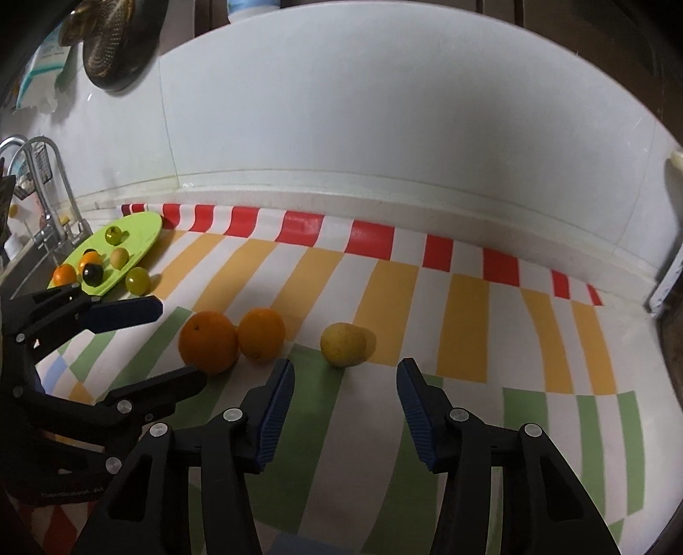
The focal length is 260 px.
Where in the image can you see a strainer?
[115, 46]

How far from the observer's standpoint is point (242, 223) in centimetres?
28.2

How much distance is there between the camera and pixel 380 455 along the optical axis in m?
0.123

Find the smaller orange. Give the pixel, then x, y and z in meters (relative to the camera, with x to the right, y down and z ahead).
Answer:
(261, 334), at (-0.051, 0.024, 0.153)

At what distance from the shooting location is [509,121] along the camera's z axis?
16.4 centimetres

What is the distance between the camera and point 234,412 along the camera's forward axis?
0.248ft

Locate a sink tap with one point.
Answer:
(40, 186)

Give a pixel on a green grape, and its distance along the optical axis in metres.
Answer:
(137, 280), 0.196 metres

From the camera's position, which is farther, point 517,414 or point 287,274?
point 287,274

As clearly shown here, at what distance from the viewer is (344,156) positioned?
23.6 cm

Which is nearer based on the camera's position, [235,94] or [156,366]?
[156,366]

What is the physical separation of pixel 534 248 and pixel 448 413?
23.7 centimetres

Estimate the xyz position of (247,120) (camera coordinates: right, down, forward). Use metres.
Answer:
(-0.105, -0.186, 0.223)

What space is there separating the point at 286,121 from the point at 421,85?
0.136 metres

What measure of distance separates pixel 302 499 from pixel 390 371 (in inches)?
3.76

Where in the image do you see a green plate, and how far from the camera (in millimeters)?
(141,238), 270 millimeters

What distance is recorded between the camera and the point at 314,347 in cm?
17.4

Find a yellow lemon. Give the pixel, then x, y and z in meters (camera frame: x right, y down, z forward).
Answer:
(342, 343), at (-0.002, 0.030, 0.153)

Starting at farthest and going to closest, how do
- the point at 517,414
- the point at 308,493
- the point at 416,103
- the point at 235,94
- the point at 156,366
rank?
the point at 235,94
the point at 416,103
the point at 156,366
the point at 517,414
the point at 308,493

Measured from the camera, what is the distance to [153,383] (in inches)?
3.53

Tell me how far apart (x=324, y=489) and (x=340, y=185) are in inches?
10.14

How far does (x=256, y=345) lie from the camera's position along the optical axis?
151mm

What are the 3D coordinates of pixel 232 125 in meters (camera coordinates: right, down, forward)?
(-0.125, -0.186, 0.229)
